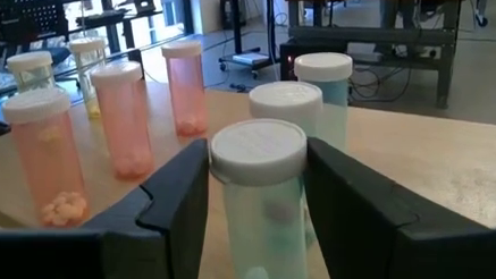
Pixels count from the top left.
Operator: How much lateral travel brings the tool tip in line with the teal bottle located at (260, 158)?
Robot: Left by 0.2 centimeters
